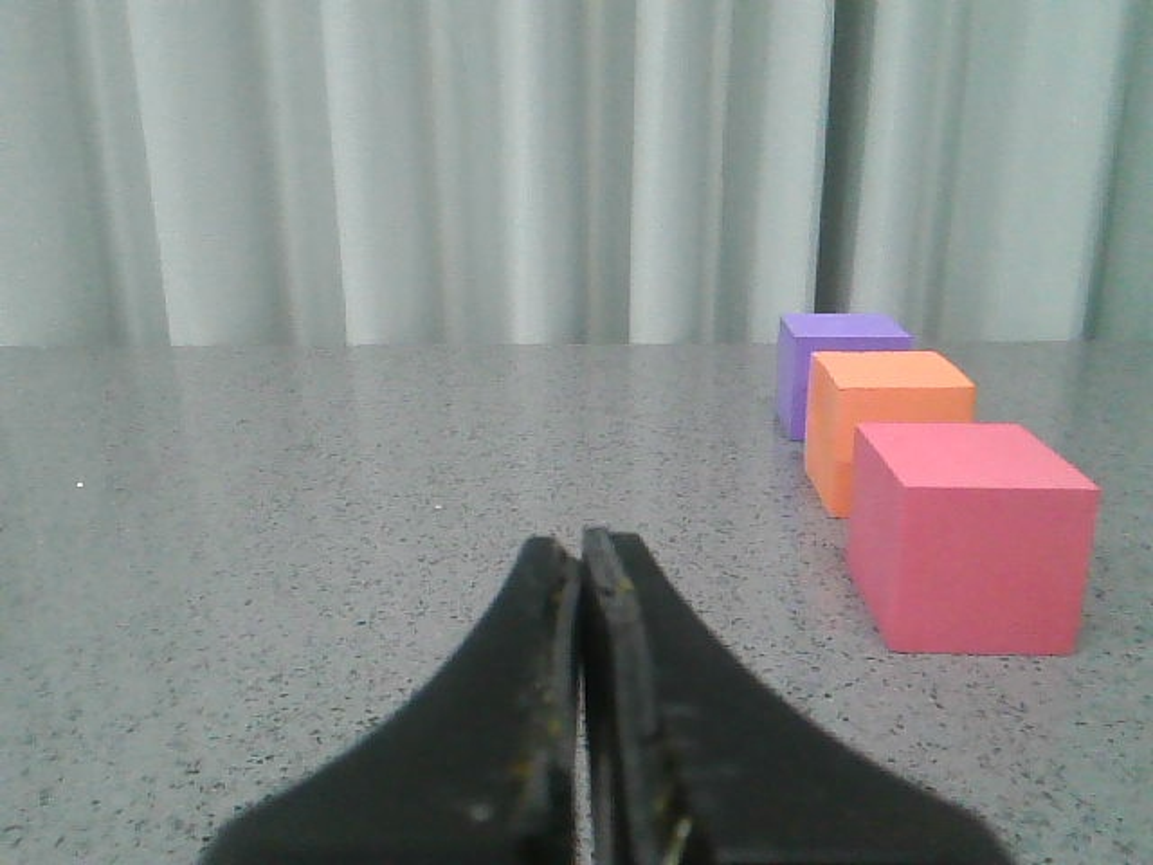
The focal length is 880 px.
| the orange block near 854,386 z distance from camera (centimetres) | 37.6 |
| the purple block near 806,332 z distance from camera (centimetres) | 48.1 |
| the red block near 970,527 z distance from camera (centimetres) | 27.9 |
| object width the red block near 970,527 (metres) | 0.081 |
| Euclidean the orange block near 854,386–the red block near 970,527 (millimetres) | 107 |
